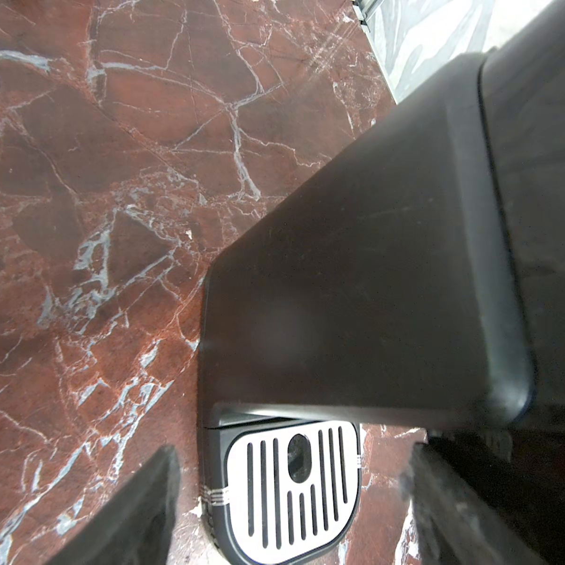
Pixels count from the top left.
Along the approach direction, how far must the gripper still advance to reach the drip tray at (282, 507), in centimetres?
4.0

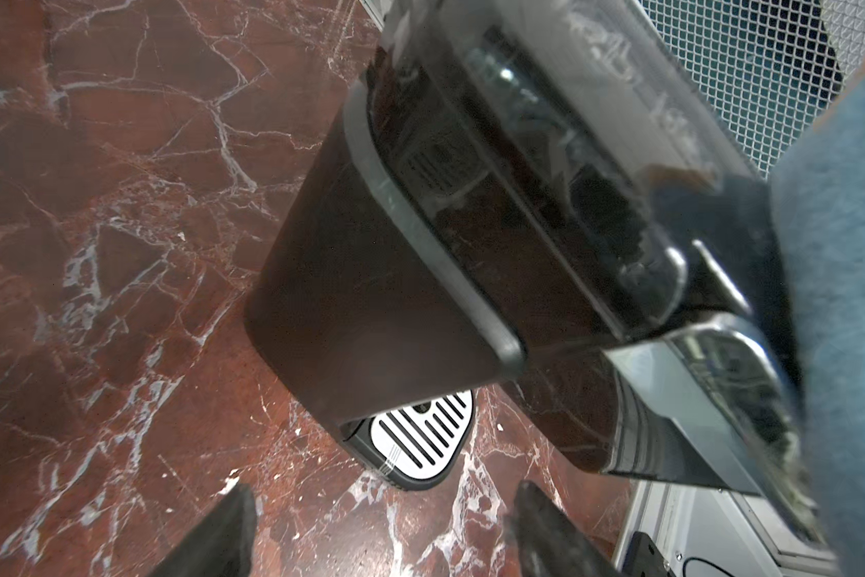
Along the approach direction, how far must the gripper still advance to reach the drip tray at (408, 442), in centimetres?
12.8

